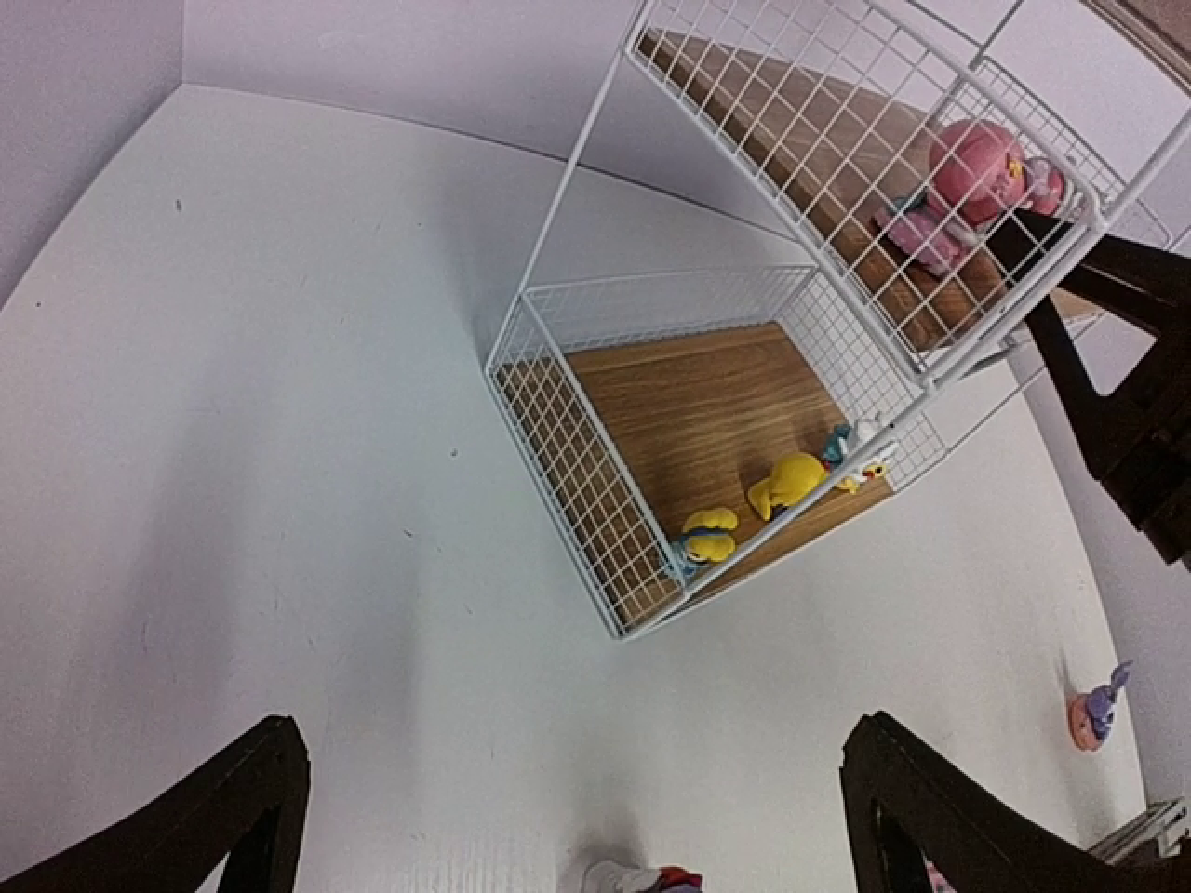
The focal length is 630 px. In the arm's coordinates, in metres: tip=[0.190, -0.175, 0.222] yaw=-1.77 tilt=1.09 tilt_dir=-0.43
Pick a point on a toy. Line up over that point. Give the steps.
Toy: pixel (987, 177)
Where the gripper would land: (394, 788)
Error right in the picture ~ 0.106 m
Error up in the picture ~ 0.145 m
Picture right, in the arm's axes = (cos(yaw), sin(yaw)) = (cos(-1.77), sin(-1.77)) = (-0.198, -0.980)
Picture up, in the arm's axes = (-sin(yaw), cos(yaw)) = (0.980, -0.198)
Move = error right * picture right + error up * picture up = 0.106 * (-0.198, -0.980) + 0.145 * (0.980, -0.198) = (0.121, -0.133) m
Goal = tip + move = (0.190, -0.175) + (0.121, -0.133) = (0.311, -0.308) m
Distance to move = sqrt(0.121**2 + (-0.133)**2) = 0.180 m
Lined up before moving (within 0.02 m)? 0.180 >= 0.02, so no
